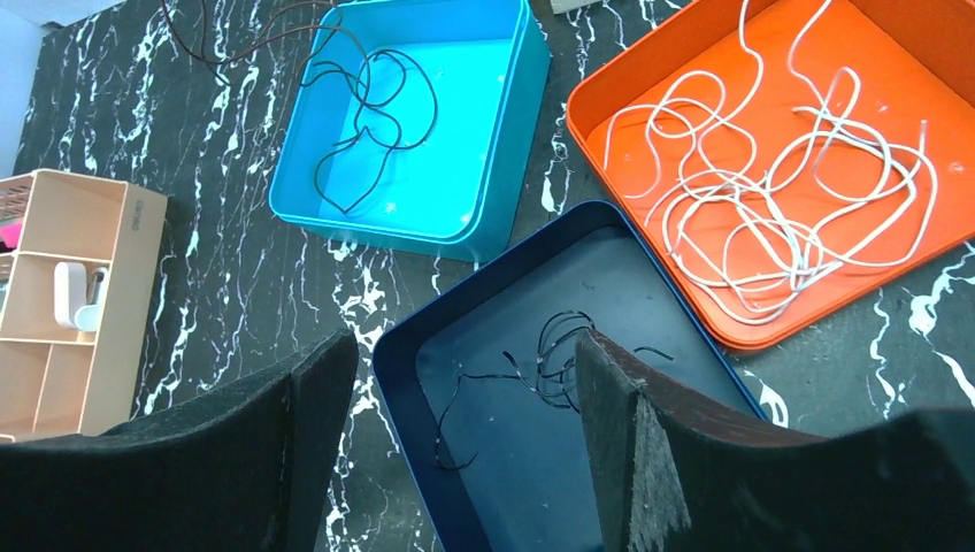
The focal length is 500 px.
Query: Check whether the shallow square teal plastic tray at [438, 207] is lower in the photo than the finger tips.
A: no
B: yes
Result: A: no
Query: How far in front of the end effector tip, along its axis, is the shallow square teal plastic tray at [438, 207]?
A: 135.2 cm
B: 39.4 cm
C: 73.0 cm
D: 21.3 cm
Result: D: 21.3 cm
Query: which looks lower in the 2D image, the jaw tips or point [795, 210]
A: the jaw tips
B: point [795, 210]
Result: A: the jaw tips
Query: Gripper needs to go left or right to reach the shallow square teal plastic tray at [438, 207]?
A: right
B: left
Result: B: left
